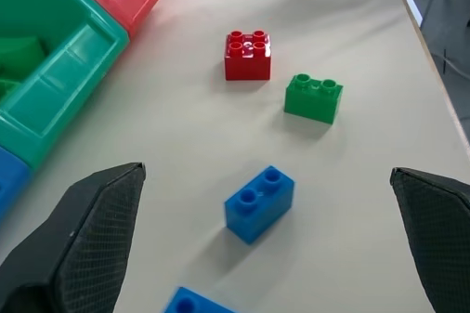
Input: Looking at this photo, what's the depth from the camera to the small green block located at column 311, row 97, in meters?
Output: Roughly 0.219 m
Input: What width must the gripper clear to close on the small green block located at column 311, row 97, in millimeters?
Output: Roughly 32 mm
